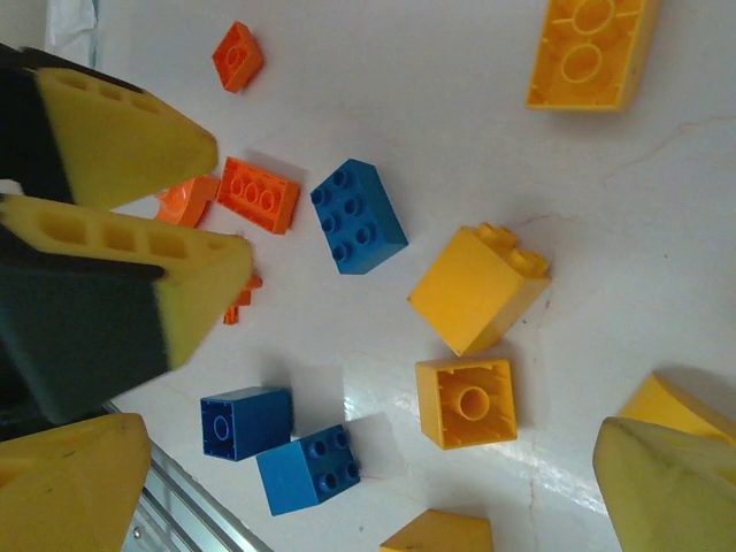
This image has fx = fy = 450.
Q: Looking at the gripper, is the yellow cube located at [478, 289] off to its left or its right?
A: Right.
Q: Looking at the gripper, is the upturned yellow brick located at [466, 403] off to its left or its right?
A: Right.
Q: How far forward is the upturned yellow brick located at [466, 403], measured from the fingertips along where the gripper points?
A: Roughly 7cm.
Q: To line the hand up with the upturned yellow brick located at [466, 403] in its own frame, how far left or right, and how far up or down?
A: Right by 4cm, then down by 5cm.
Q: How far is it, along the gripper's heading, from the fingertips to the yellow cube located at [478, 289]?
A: Roughly 8cm.
